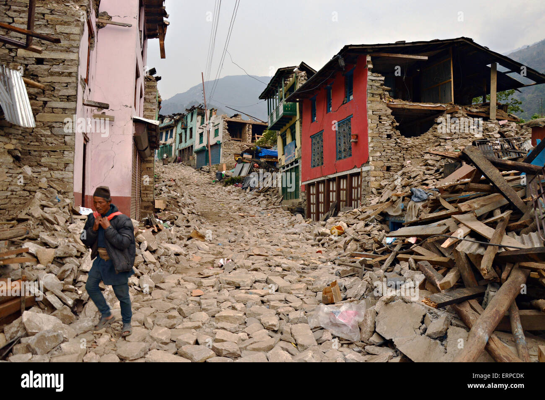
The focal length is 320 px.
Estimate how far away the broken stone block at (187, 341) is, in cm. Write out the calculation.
Edges: (175, 343), (196, 337)
True size ≈ 29.6 cm
Apparent size = √((196 − 175)² + (343 − 337)²) = 22 px
Distance from the camera = focal length × true size / apparent size = 320 × 29.6 / 22 = 430.5 cm
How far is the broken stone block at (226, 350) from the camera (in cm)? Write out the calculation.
Edges: (211, 347), (240, 351)
True size ≈ 37.5 cm
Apparent size = √((240 − 211)² + (351 − 347)²) = 29 px
Distance from the camera = focal length × true size / apparent size = 320 × 37.5 / 29 = 413.8 cm
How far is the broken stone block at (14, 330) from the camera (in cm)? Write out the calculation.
Edges: (4, 333), (24, 325)
True size ≈ 25.8 cm
Apparent size = √((24 − 4)² + (333 − 325)²) = 22 px
Distance from the camera = focal length × true size / apparent size = 320 × 25.8 / 22 = 375.3 cm
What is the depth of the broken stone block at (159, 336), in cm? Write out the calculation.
Edges: (149, 333), (171, 333)
True size ≈ 30.1 cm
Apparent size = 171 − 149 = 22 px
Distance from the camera = focal length × true size / apparent size = 320 × 30.1 / 22 = 437.8 cm
